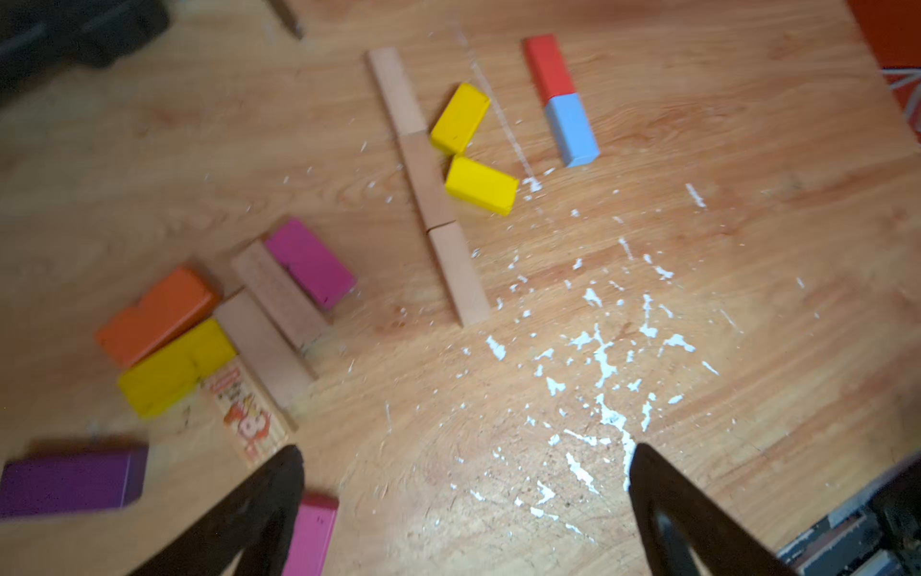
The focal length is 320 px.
The span of the blue block at [564, 111] along its longest direction is 65 mm.
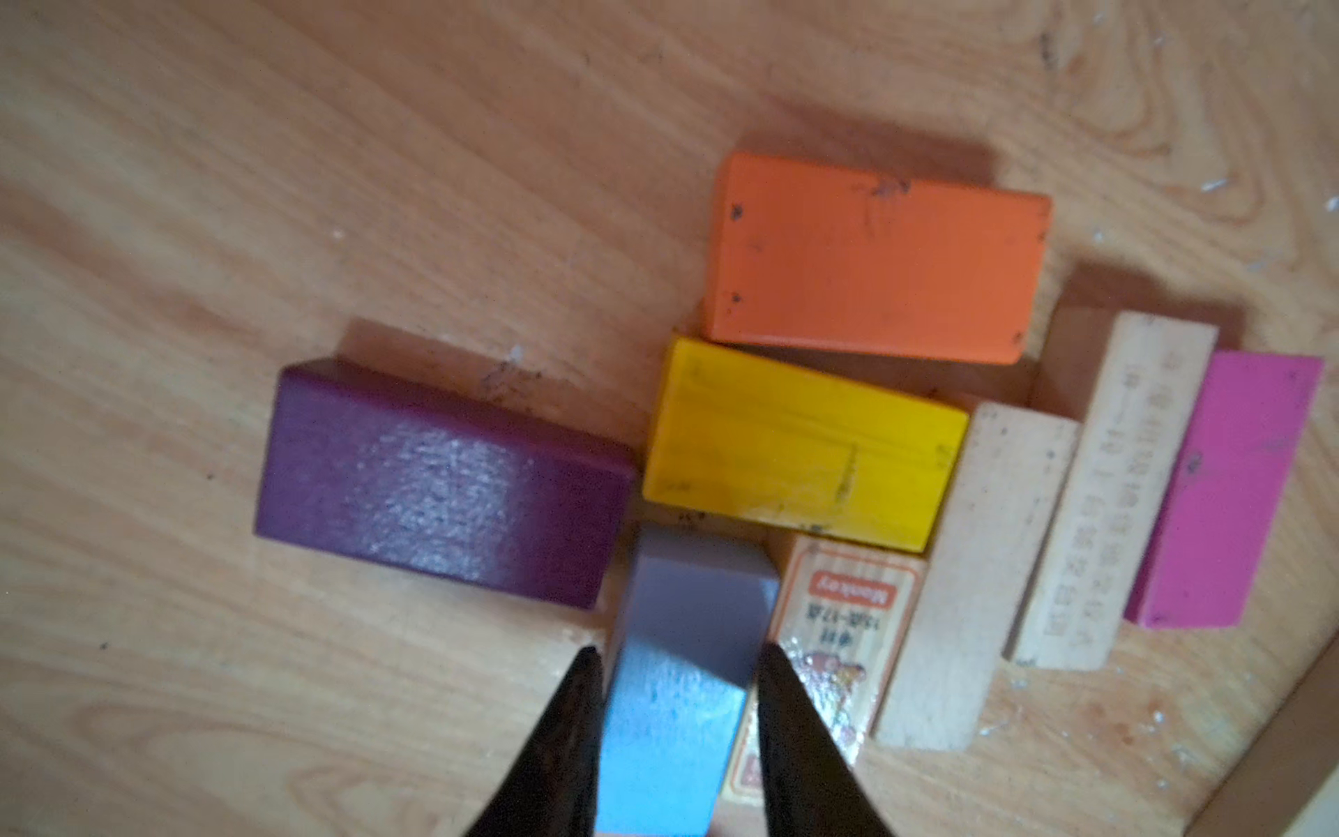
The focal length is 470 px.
The span of the yellow block at [788, 446] along its longest direction is 59 mm.
